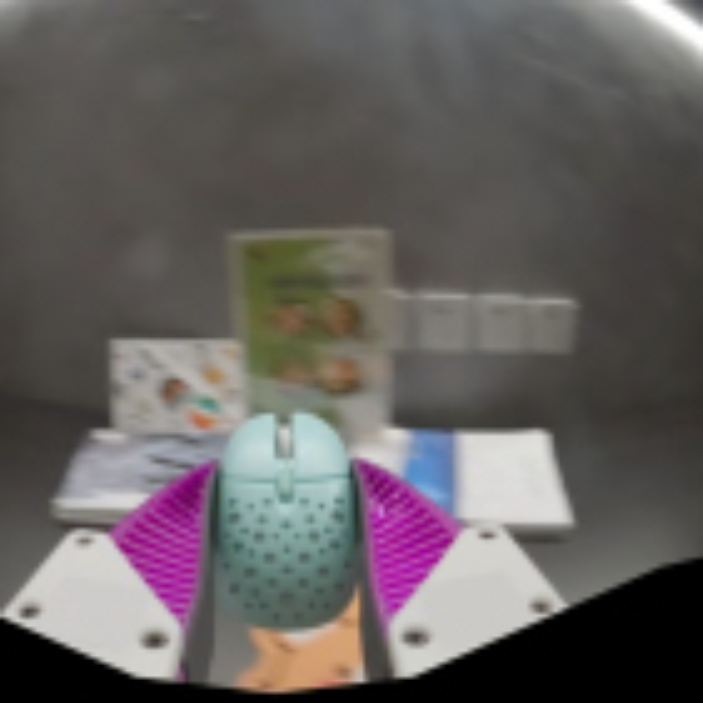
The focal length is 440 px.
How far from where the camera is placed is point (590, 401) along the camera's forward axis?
75.1 centimetres

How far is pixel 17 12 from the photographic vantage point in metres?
0.49

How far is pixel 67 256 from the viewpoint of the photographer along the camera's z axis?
0.63m

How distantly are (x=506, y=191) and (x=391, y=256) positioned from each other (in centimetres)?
22.3

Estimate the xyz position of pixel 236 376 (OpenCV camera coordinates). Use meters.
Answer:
(-0.179, 0.041, 0.675)

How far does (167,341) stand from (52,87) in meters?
0.54

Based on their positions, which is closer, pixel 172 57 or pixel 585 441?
pixel 172 57

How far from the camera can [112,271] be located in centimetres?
64.2

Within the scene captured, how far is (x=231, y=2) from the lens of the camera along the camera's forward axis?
0.54 metres

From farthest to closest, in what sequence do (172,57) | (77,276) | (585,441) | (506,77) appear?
(585,441) > (77,276) > (506,77) > (172,57)

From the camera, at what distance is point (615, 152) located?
25.12 inches

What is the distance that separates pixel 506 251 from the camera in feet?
2.20

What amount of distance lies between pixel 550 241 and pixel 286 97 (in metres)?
0.49

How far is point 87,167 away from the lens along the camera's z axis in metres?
0.59

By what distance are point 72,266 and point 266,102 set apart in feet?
1.44

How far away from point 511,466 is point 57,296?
79.2 centimetres

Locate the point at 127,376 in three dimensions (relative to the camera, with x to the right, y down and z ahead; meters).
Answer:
(-0.350, 0.047, 0.627)

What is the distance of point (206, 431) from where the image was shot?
65.8cm

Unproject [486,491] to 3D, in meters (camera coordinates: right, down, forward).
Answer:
(0.176, 0.179, 0.519)

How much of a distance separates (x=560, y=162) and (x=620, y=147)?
6.44 inches

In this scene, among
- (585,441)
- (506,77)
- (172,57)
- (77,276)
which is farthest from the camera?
(585,441)

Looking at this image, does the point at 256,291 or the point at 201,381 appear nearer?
the point at 256,291
